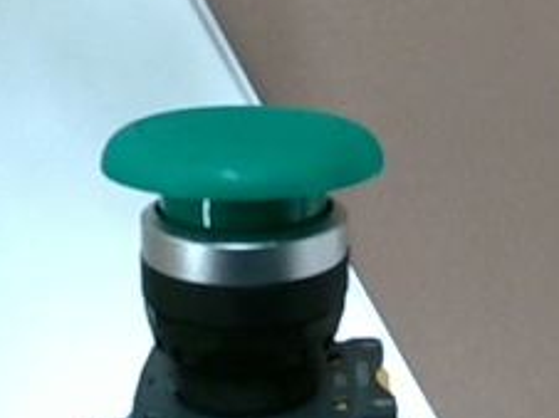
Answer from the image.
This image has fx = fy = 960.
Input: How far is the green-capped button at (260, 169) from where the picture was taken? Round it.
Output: I'd say 12 cm.
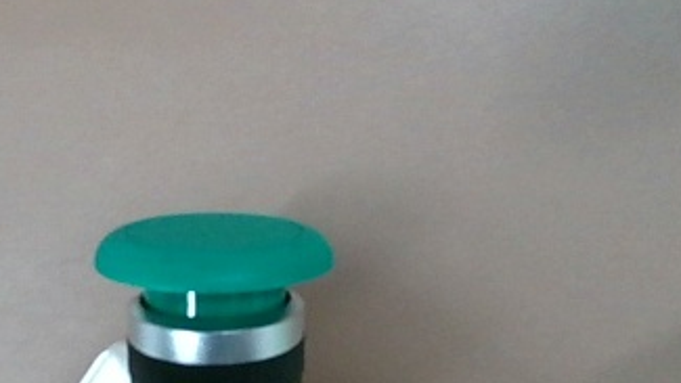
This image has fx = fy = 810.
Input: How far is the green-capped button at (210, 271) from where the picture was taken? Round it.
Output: I'd say 12 cm.
